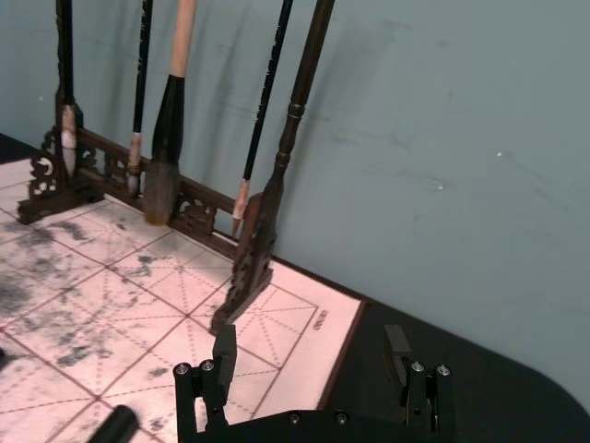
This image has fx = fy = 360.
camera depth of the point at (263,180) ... 17.3 in.
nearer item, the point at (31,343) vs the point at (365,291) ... The point at (31,343).
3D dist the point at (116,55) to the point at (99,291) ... 11.7 in.
